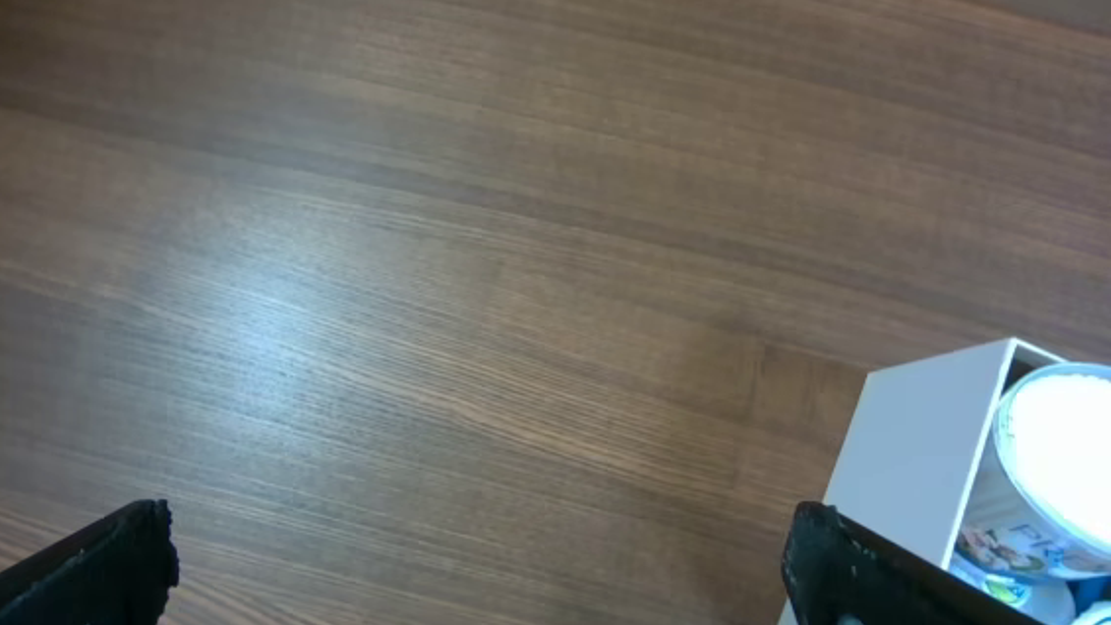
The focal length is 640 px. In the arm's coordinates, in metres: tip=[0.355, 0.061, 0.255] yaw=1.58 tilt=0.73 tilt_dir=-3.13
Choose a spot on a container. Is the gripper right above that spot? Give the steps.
Container: at (925, 466)
Going straight down, the gripper lands at: (481, 500)
Offset right in the picture ~ 0.201 m
Offset up in the picture ~ 0.016 m
Picture right, in the arm's axes = (cos(yaw), sin(yaw)) = (cos(1.58), sin(1.58)) = (-0.009, 1.000)
Picture up, in the arm's axes = (-sin(yaw), cos(yaw)) = (-1.000, -0.009)
Move = offset right * picture right + offset up * picture up = 0.201 * (-0.009, 1.000) + 0.016 * (-1.000, -0.009) = (-0.018, 0.201) m
New position = tip + move = (0.355, 0.061) + (-0.018, 0.201) = (0.337, 0.262) m
Distance to move = sqrt((-0.018)**2 + 0.201**2) = 0.202 m
Lined up (within 0.02 m)? 0.202 >= 0.02, so no
